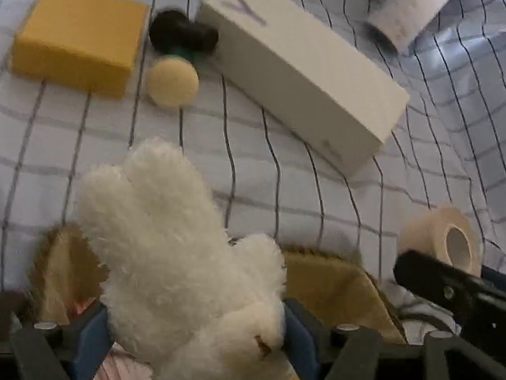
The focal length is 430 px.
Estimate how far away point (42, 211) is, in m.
0.236
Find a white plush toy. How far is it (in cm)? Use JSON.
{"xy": [179, 269], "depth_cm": 13.4}
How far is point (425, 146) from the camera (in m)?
0.396
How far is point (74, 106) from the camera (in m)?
0.285
